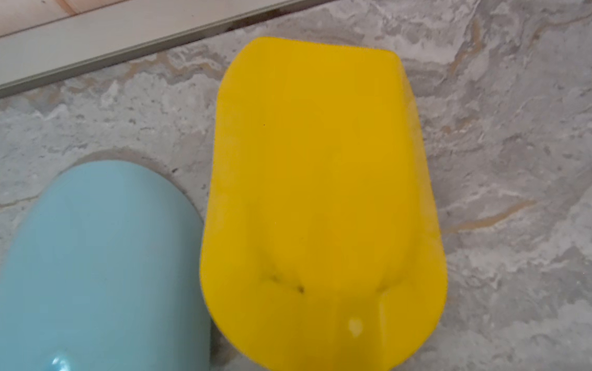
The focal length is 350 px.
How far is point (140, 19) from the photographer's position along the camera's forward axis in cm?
15.6

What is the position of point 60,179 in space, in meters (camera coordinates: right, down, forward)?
(-0.077, -0.001, 0.127)

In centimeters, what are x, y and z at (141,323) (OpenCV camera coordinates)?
(-4.2, 3.6, 9.9)

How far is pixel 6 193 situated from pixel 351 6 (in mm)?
136

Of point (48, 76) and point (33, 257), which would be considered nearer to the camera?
point (33, 257)

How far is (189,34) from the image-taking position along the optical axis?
0.15 meters

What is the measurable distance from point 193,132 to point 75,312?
6.2cm

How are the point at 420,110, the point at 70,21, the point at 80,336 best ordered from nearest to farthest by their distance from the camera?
the point at 80,336
the point at 420,110
the point at 70,21

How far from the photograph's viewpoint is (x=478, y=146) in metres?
0.12

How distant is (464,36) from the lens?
125 millimetres

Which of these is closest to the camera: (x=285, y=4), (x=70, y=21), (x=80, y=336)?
(x=80, y=336)

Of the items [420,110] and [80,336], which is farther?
[420,110]

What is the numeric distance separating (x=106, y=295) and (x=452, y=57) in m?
0.13

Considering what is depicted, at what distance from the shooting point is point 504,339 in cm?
9.8

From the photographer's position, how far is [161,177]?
0.409ft

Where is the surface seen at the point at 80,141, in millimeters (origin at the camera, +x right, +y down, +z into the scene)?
(-74, -13, 134)

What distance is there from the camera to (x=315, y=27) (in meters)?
0.13

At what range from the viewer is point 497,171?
4.39 inches

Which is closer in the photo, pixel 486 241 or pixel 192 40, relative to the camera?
pixel 486 241

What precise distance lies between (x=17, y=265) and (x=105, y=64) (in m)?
0.08

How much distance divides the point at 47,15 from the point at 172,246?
0.12 metres

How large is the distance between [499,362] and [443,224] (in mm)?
43

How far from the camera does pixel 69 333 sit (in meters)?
0.10
